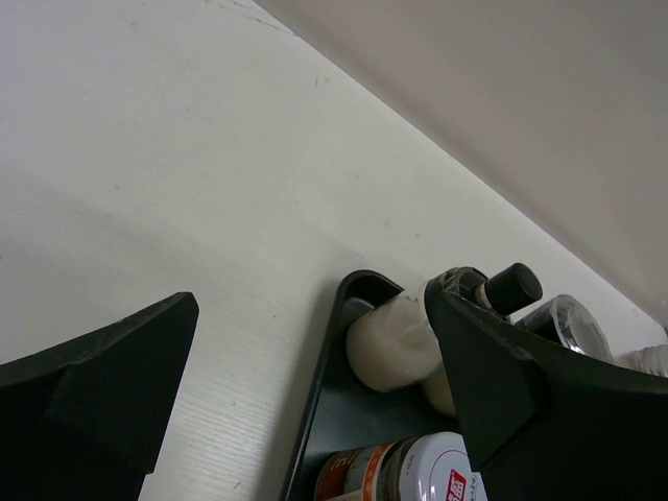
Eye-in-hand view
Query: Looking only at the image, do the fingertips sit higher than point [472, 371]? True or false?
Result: true
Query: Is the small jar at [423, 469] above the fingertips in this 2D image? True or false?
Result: false
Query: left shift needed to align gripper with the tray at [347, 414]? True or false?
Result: false
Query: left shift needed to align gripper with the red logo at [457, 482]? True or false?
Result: false
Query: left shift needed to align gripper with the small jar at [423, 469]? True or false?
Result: false
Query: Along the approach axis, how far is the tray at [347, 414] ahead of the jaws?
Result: 16 mm
